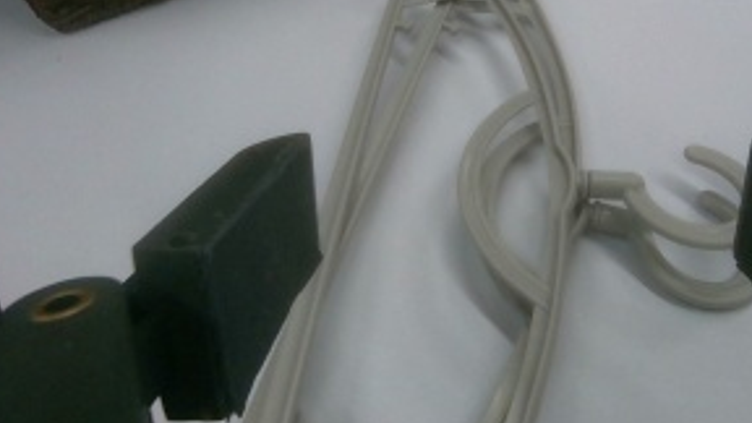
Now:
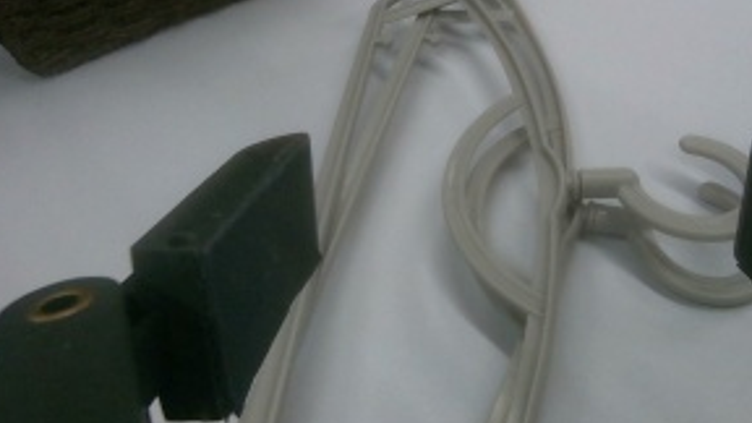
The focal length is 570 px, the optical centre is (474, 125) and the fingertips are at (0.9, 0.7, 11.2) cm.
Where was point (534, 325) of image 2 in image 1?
[540, 316]
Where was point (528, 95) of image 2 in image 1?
[543, 91]
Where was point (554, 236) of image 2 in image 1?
[563, 233]
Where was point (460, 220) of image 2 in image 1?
[474, 210]
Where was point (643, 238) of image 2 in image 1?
[644, 240]
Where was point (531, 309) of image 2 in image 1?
[538, 300]
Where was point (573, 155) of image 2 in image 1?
[582, 154]
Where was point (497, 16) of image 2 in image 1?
[515, 9]
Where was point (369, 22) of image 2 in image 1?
[390, 4]
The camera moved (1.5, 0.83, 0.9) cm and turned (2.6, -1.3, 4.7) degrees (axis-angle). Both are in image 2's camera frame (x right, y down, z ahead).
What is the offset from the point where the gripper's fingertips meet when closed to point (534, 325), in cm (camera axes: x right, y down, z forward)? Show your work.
Same point in image 1: (540, 316)
Lens distortion: small
Corrected for the turn = (540, 316) rotated by (-2.6, 1.3, -4.7) degrees = (571, 339)
Shift in x = 571 - 534 = 37 px
Pixels from centre = 571 - 474 = 97 px
Depth = (focal length * move right - pixels from centre * move ahead) / shift = (570 * 1.5 - 97 * 0.9) / 37 = (855 - 87.3) / 37 = 767.7 / 37 = 20.7 cm
Right of the camera = (x - centre x) * depth / focal length = (534 - 474) * 20.7 / 570 = 2.2 cm
Down from the camera = (y - centre y) * depth / focal length = (325 - 125) * 20.7 / 570 = 7.3 cm
From the fingertips = (right, down, depth) - fingertips = (2.2, 7.3, 20.7) - (0.9, 0.7, 11.2) = (1.3, 6.6, 9.5) cm
Is that point where the fingertips would close? no
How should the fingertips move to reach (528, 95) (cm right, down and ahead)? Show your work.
Same point in image 1: (543, 91)
Lens distortion: small
Corrected for the turn = (543, 91) rotated by (-2.6, 1.3, -4.7) degrees = (554, 111)
Shift in x = 554 - 528 = 26 px
Pixels from centre = 554 - 474 = 80 px
Depth = (focal length * move right - pixels from centre * move ahead) / shift = (570 * 1.5 - 80 * 0.9) / 26 = (855 - 72) / 26 = 783 / 26 = 30.1 cm
Right of the camera = (x - centre x) * depth / focal length = (528 - 474) * 30.1 / 570 = 2.9 cm
Down from the camera = (y - centre y) * depth / focal length = (95 - 125) * 30.1 / 570 = -1.6 cm
From the fingertips = (right, down, depth) - fingertips = (2.9, -1.6, 30.1) - (0.9, 0.7, 11.2) = (2.0, -2.3, 18.9) cm
Is that point where the fingertips would close? no
